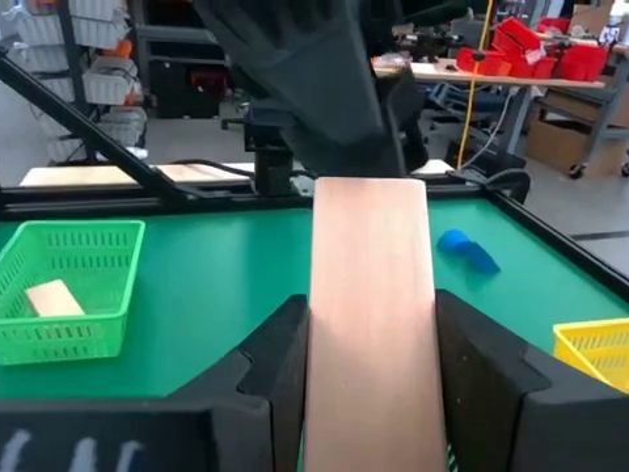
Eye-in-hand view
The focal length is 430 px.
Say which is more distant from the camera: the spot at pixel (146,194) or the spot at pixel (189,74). the spot at pixel (189,74)
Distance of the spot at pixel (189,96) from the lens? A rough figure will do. approx. 359 cm
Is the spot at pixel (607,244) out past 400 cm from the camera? nope
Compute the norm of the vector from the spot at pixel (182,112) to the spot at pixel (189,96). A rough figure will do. approx. 14 cm
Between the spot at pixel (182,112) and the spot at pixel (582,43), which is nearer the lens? the spot at pixel (582,43)
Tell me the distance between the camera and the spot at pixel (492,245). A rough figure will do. approx. 58 cm
